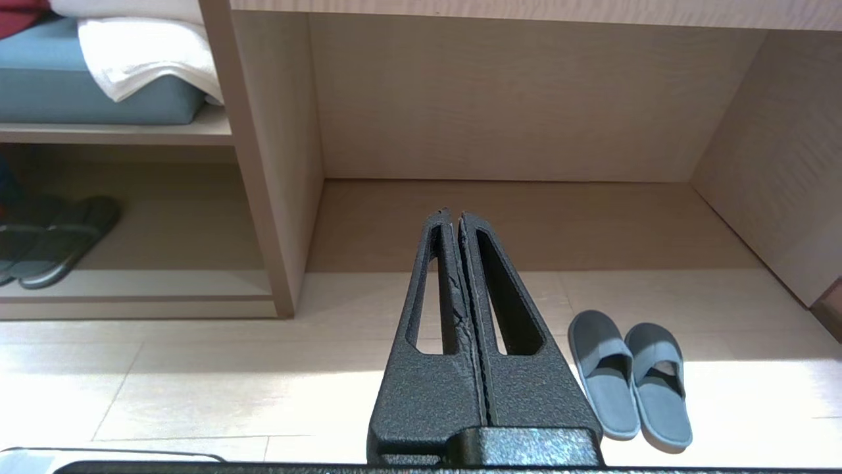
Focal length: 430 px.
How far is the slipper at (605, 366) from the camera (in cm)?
83.5
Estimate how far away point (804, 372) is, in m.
0.863
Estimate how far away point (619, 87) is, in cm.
115.8
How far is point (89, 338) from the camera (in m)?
0.845
